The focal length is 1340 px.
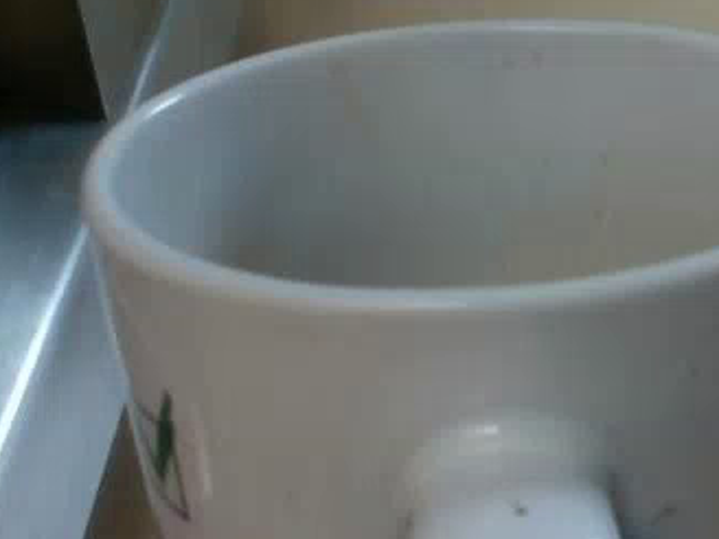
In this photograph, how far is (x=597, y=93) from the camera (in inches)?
7.21

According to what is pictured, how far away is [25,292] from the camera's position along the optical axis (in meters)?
0.204

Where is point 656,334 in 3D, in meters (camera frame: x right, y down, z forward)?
(0.026, 0.006, 0.117)

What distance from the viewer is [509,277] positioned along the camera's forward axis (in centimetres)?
18.8

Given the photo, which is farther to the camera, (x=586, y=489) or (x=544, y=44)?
(x=544, y=44)

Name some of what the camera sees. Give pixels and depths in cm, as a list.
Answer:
- mug [485,264]: 18.9 cm

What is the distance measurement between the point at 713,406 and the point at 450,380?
0.087ft

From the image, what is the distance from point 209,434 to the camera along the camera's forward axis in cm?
13.1

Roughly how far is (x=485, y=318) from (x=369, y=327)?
0.010 metres

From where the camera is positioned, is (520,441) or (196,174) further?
(196,174)

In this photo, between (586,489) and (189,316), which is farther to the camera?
(189,316)

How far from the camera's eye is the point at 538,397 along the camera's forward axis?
0.382 feet

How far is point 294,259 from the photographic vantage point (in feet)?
0.587

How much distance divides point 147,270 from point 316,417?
22 millimetres

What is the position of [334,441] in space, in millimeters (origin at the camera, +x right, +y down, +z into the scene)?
(-2, 16, 121)

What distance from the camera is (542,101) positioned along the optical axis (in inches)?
7.29

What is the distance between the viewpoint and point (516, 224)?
0.188 m

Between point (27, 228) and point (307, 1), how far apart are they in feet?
0.655
